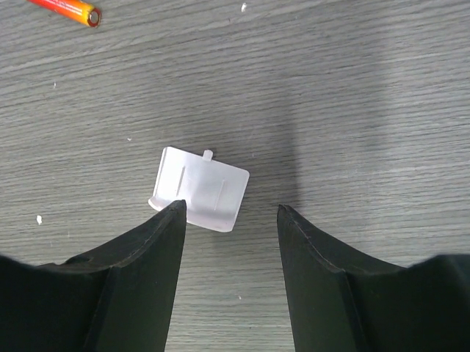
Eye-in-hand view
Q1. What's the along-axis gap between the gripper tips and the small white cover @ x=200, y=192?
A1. 0.5 inches

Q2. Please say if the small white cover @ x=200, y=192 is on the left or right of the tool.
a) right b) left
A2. b) left

